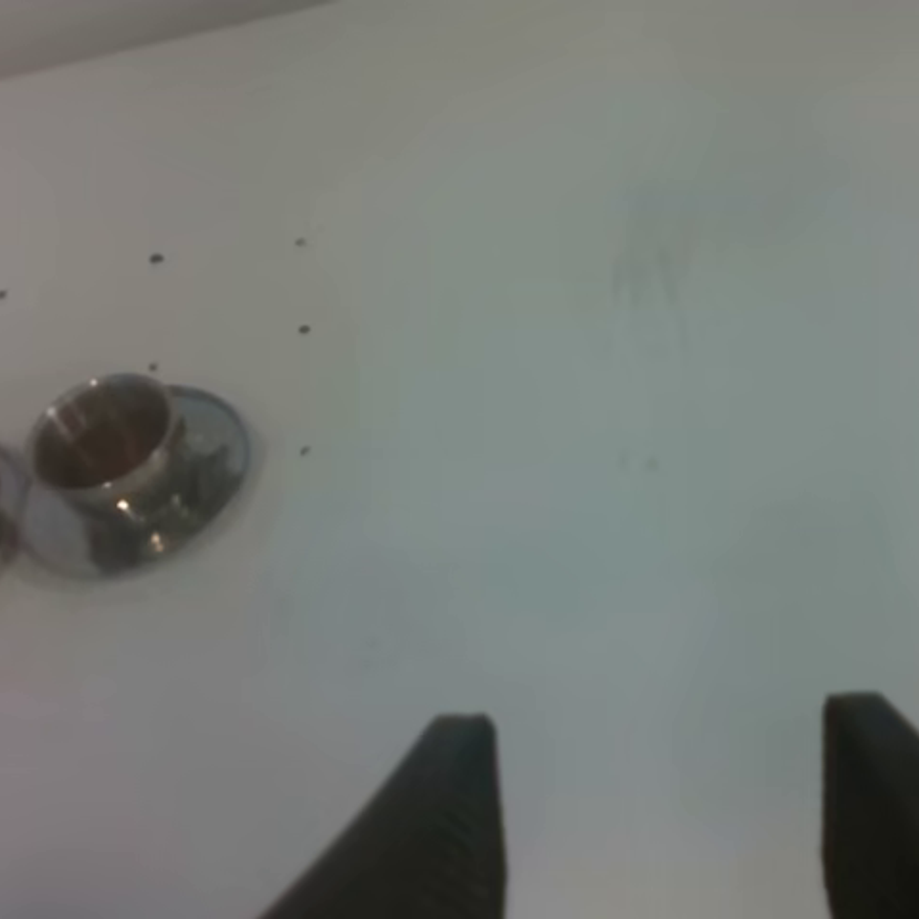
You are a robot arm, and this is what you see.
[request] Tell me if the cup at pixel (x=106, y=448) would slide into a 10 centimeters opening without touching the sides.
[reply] yes
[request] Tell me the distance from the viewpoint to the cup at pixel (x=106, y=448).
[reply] 33.9 centimeters
